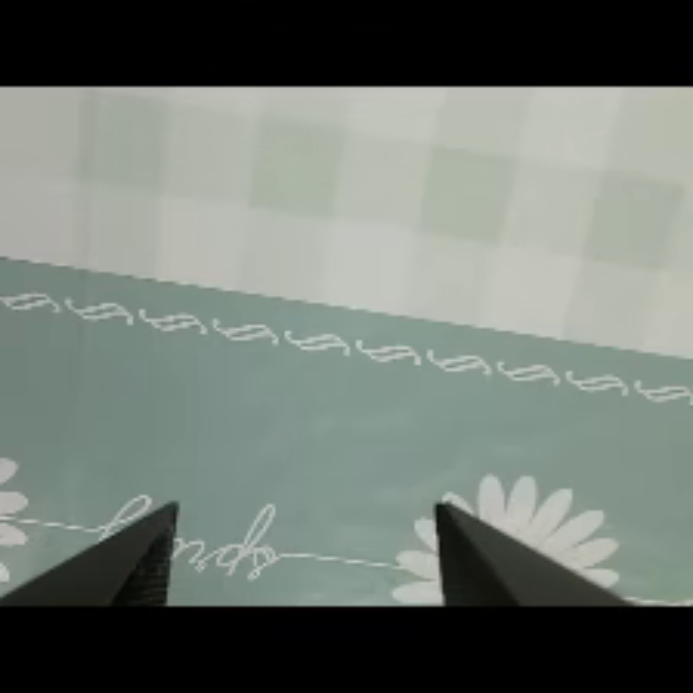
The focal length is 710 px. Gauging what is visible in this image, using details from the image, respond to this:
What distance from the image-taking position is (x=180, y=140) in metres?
0.327

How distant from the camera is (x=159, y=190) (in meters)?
0.332

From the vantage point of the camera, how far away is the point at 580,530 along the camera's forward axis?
1.246 feet

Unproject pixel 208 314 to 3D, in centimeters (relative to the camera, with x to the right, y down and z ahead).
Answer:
(-4.5, -3.6, 34.8)

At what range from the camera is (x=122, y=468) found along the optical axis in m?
0.369

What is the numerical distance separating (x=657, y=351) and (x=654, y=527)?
9.7cm

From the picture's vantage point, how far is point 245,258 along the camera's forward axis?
341 millimetres

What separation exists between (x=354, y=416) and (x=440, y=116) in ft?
0.488

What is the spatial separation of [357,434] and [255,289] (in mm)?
91

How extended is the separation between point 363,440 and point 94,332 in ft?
0.478

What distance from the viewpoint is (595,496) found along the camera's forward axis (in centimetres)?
37.5

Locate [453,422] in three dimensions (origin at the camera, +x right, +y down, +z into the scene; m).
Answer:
(0.078, 0.018, 0.363)

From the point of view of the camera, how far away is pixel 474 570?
0.544 ft

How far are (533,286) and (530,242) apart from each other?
0.069ft

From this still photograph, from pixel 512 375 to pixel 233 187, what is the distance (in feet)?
0.543

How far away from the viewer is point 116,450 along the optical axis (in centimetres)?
36.6

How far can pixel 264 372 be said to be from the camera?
356 mm

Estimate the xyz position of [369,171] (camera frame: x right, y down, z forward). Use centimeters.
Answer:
(3.2, -10.0, 33.1)
